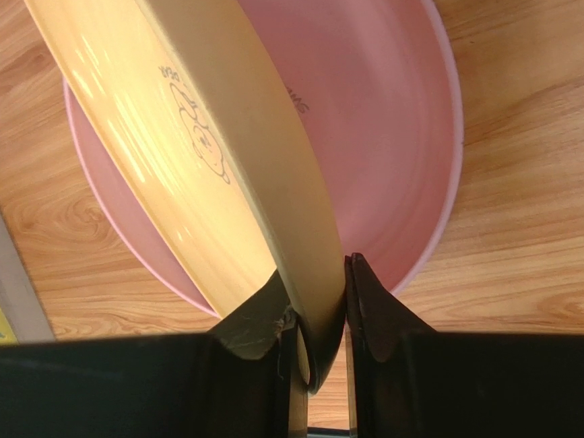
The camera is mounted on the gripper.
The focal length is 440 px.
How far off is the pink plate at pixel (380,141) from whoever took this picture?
Approximately 7.2 inches
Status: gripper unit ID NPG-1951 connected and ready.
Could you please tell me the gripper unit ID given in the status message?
The gripper unit ID is NPG-1951.
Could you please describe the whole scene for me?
A dark gripper is holding a yellow plate or shallow dish by its rim, tilted up on its edge, with a small cartoon line drawing visible on its inner face. Beneath it, a round pink plate rests on a wood-grain surface. At the left edge, part of a grey object and a bit of something yellow can be seen.
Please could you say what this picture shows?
The picture shows a dark two-fingered gripper grasping a yellow dish by the rim above a pink plate.
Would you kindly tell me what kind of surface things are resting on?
They are resting on a light brown surface with a wood-grain pattern.
